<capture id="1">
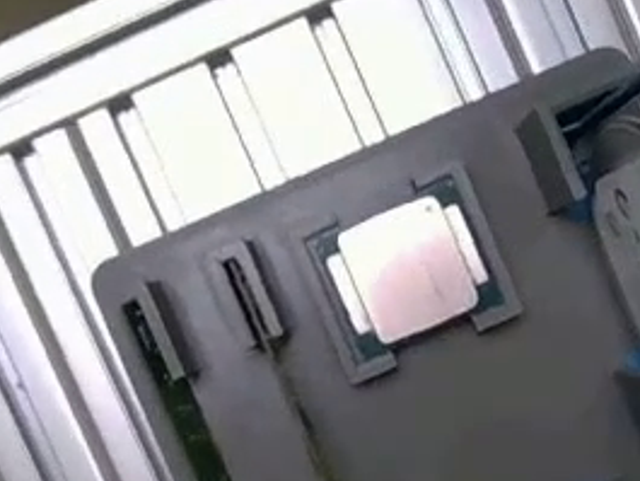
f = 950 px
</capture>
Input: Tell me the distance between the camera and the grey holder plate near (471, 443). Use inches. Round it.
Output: It's 13in away.
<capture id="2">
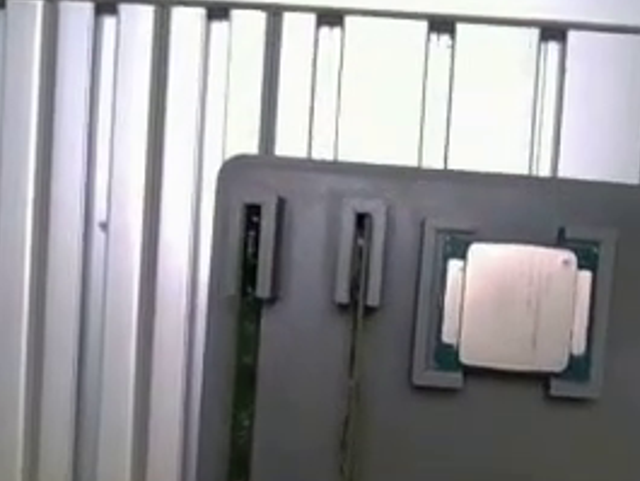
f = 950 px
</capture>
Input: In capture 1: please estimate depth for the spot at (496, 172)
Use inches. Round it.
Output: Close to 13in.
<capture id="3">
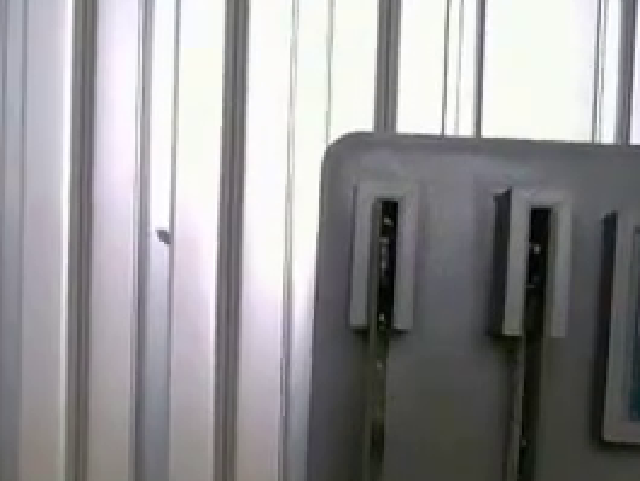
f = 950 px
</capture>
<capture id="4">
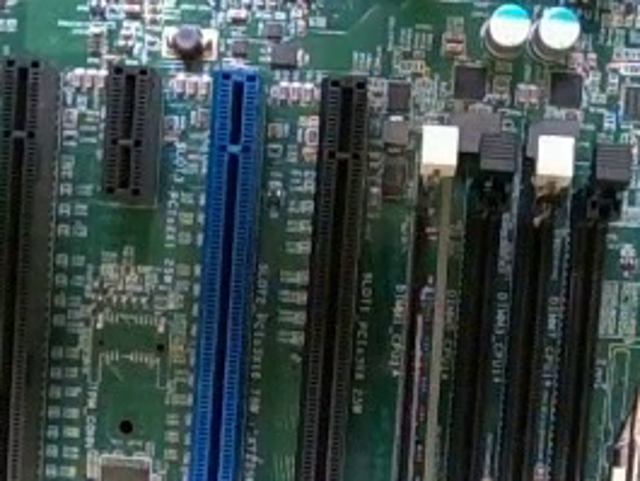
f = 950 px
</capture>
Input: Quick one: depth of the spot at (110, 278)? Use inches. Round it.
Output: It's 8in away.
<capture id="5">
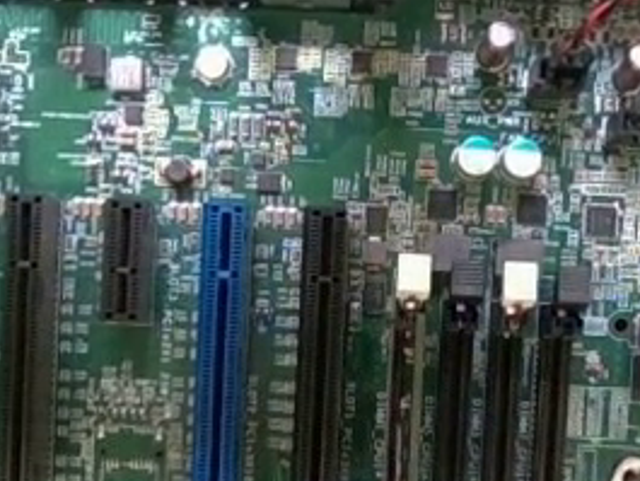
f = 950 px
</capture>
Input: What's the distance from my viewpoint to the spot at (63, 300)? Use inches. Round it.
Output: Roughly 8in from the viewpoint.
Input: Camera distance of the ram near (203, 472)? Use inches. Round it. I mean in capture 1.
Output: I'd say 12in.
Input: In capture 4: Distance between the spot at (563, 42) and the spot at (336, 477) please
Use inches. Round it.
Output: Roughly 4in.
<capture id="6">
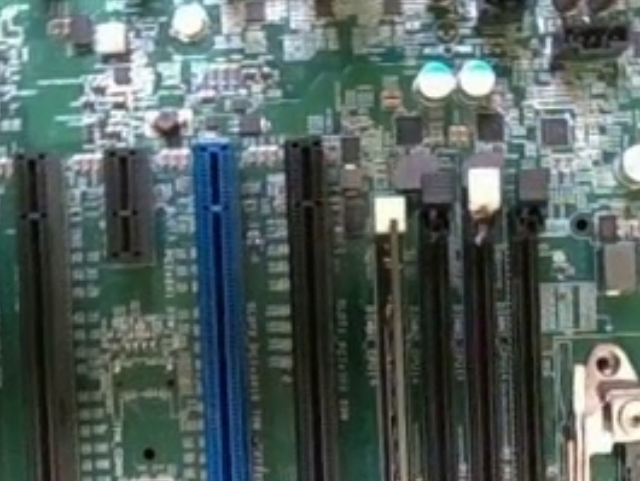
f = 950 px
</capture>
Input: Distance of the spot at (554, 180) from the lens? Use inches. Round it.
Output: 9in.
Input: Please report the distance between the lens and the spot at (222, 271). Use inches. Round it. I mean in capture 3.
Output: Maybe 10in.
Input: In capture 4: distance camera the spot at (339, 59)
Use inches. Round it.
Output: Looks like 8in.
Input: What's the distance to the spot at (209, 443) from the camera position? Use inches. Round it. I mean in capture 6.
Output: Maybe 8in.
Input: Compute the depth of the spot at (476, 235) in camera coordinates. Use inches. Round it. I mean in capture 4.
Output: Estimated at 7in.
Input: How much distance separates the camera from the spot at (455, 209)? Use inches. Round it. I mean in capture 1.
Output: Estimated at 13in.
